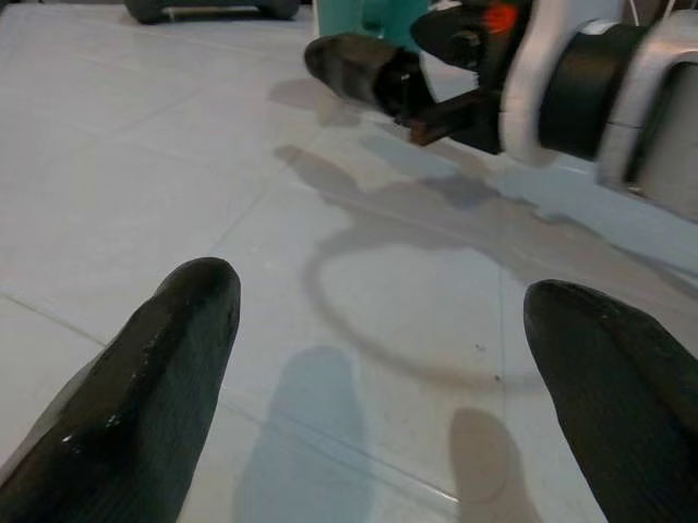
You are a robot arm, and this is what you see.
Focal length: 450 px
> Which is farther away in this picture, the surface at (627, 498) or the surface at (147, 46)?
The surface at (147, 46), it's more distant.
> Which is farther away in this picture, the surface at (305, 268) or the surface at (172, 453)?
The surface at (305, 268), it's more distant.
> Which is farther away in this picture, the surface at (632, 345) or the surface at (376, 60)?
The surface at (376, 60), it's more distant.
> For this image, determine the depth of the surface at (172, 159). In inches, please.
That's 9.6 in.
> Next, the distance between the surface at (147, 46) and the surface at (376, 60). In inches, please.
About 13.1 in apart.
